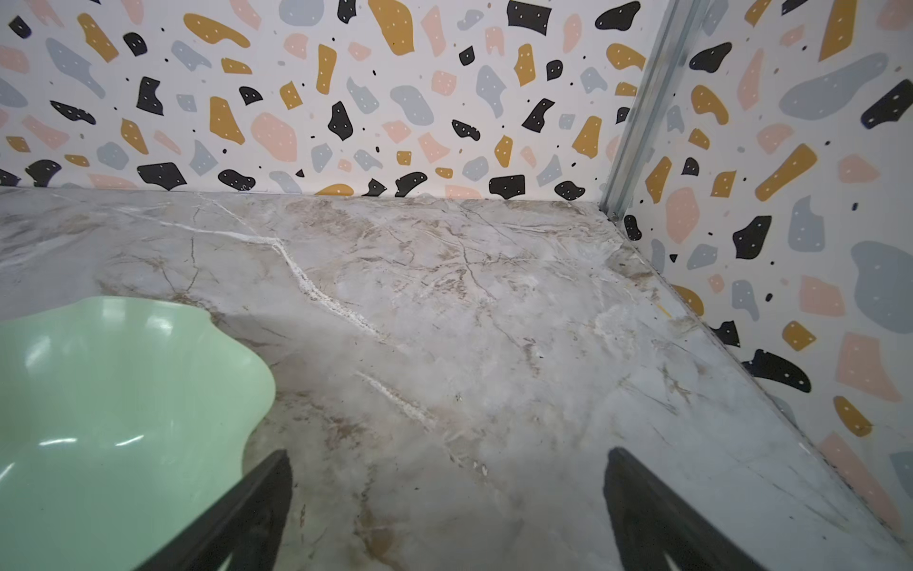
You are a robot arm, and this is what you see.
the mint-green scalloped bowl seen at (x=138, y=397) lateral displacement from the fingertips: left by 16.9 centimeters
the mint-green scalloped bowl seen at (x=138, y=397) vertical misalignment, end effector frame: down by 4.5 centimeters
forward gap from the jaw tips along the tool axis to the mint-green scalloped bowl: 7.0 centimeters
